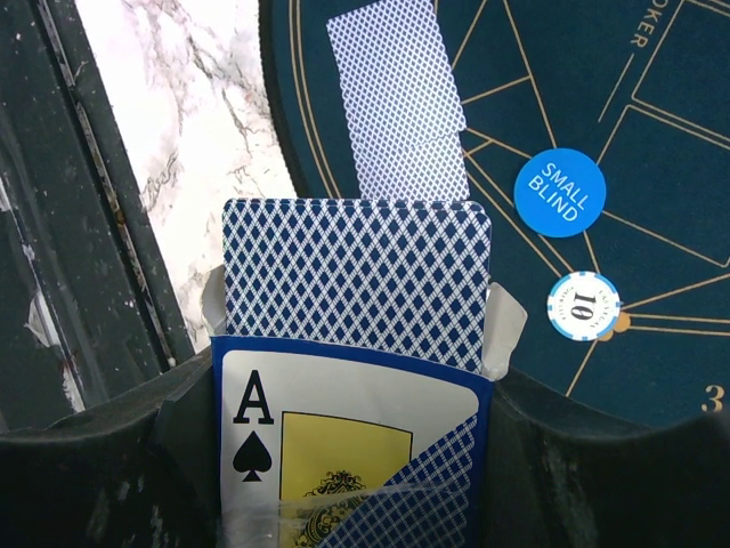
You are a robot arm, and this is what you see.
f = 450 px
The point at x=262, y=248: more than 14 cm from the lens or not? no
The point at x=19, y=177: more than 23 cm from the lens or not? yes
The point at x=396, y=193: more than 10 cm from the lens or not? yes
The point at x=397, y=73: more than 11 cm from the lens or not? yes
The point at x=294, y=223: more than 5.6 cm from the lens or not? yes
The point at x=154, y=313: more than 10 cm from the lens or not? yes
